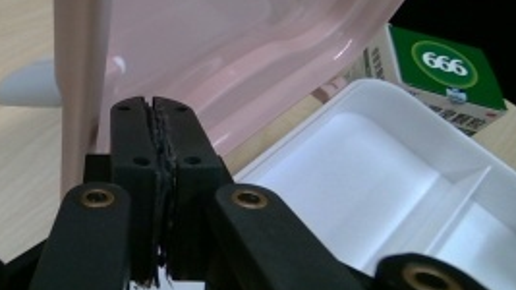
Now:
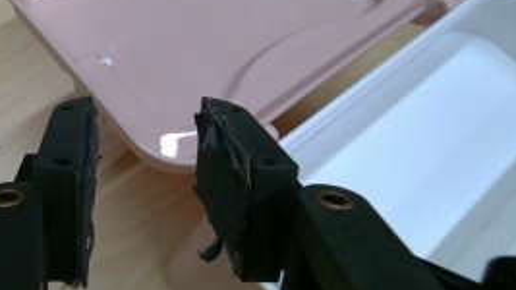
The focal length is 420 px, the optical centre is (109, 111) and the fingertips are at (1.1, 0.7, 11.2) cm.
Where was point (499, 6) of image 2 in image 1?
[376, 93]
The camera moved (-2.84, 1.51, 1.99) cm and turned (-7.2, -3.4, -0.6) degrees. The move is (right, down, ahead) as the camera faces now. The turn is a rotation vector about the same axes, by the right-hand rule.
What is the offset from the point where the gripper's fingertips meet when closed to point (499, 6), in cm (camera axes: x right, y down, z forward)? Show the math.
Same point in image 1: (376, 93)
Lens distortion: small
With the camera's turn undone = (376, 93) rotated by (7.2, 3.4, 0.6) degrees = (417, 41)
Shift in x = 417 - 499 = -82 px
Pixels from centre = 417 - 109 = 308 px
Depth = (focal length × move right - pixels from centre × move ahead) / shift = (420 × (-2.84) - 308 × 1.99) / (-82) = (-1192.8 - 612.92) / (-82) = -1805.72 / (-82) = 22.0 cm
Right of the camera ≈ 20.6 cm
Down from the camera ≈ -5.5 cm
From the fingertips = (right, down, depth) - fingertips = (20.6, -5.5, 22.0) - (1.1, 0.7, 11.2) = (19.5, -6.2, 10.8) cm
Would the fingertips close on that exact spot? no
